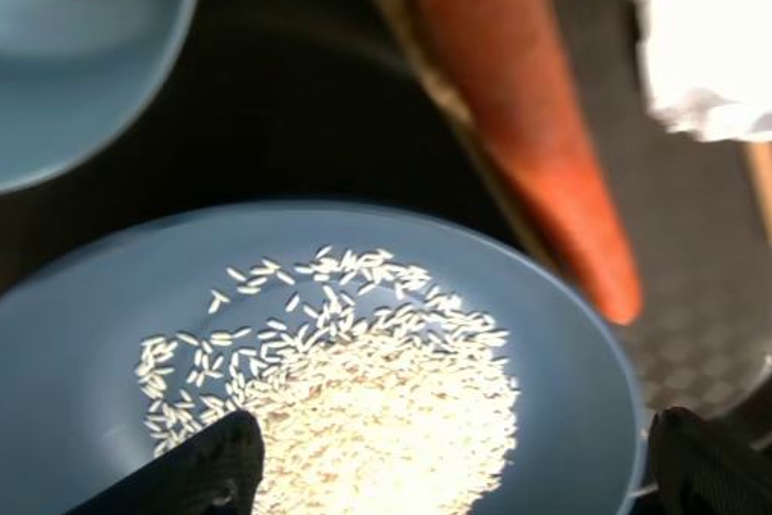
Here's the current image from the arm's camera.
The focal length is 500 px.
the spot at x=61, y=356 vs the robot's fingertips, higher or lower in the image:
higher
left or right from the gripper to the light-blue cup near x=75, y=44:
left
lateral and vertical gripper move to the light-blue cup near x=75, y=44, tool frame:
97 mm left / 66 mm up
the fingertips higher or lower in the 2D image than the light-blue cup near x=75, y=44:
lower
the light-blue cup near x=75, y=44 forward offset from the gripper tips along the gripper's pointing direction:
66 mm
